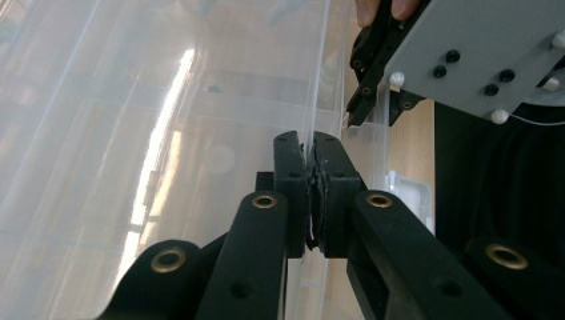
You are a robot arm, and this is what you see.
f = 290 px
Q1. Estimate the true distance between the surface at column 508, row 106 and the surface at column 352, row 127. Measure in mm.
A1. 110

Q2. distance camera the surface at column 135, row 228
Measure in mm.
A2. 218

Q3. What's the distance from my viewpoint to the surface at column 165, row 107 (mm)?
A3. 245

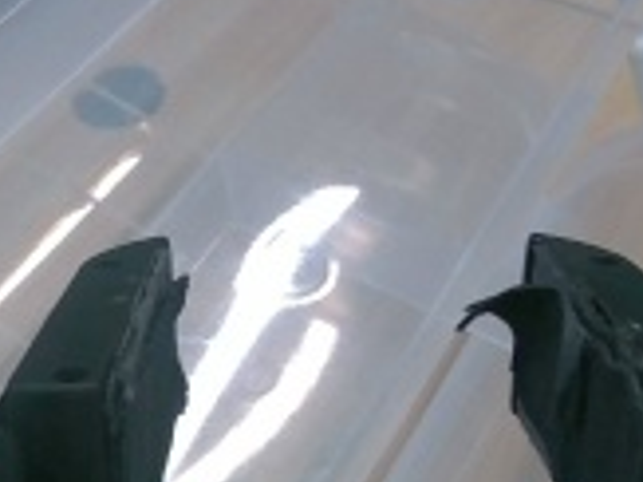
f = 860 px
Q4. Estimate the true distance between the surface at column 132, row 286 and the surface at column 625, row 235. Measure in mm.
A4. 334

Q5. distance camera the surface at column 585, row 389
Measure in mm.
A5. 95

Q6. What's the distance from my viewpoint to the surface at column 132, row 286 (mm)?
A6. 96

